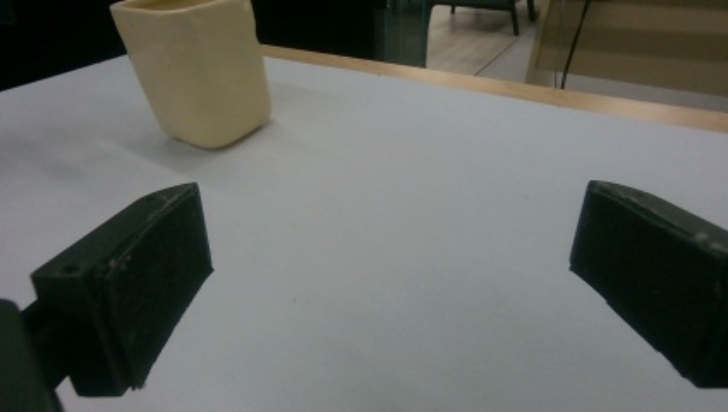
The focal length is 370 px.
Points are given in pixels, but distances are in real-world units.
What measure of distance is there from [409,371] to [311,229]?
11.0 centimetres

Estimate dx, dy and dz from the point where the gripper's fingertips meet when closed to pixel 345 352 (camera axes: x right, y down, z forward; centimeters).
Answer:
(-1.7, 6.1, 5.8)

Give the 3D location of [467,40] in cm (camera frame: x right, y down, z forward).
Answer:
(84.4, -133.7, 300.3)

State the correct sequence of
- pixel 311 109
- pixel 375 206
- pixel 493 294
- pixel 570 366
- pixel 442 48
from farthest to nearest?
pixel 442 48
pixel 311 109
pixel 375 206
pixel 493 294
pixel 570 366

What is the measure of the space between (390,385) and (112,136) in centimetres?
35.3

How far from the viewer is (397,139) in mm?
325

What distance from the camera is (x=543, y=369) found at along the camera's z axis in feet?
0.52

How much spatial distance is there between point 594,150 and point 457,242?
0.16 meters

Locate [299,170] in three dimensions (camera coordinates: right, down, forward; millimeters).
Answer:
(-50, -27, 293)

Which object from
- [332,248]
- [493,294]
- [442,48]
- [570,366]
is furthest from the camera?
[442,48]

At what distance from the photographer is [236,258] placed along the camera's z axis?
0.727 ft

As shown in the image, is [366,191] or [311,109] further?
[311,109]

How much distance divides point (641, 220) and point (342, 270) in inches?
6.31

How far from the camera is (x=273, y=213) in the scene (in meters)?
0.25

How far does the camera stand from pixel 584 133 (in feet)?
1.04

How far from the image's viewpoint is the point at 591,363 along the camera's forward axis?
0.16 meters

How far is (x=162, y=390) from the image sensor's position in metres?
0.16

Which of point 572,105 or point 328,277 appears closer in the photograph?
point 328,277

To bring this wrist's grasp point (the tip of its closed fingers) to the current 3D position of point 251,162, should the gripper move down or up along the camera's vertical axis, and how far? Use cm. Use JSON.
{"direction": "up", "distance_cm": 4.2}

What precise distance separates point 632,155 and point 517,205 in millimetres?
118

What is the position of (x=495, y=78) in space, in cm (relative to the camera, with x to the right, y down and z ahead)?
(82.5, -79.8, 232.6)

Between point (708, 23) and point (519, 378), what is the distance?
4.911 feet

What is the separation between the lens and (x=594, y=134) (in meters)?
0.31

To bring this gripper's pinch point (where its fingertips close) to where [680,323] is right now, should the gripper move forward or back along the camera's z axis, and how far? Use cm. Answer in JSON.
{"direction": "back", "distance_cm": 5.3}

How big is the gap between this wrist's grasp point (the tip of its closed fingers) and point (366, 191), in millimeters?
156

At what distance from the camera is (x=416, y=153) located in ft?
1.00

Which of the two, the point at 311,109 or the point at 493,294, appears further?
the point at 311,109
